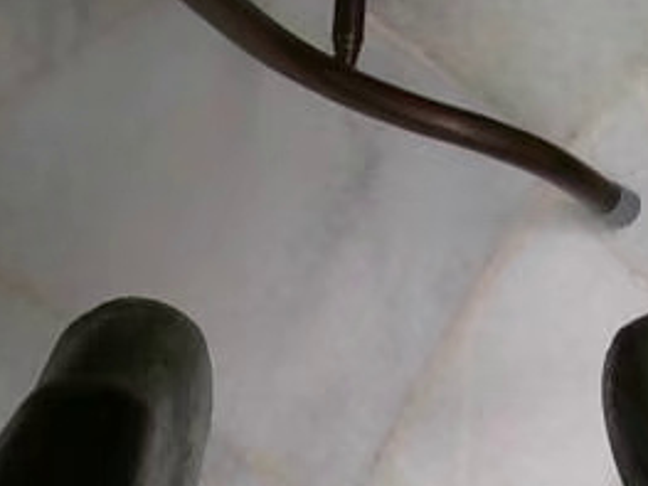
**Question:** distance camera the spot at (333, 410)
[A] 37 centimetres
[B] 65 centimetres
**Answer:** B

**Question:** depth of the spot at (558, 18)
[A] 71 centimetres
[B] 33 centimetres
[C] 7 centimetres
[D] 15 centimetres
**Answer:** A

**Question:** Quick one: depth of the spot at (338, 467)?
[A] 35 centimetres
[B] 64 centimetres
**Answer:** B

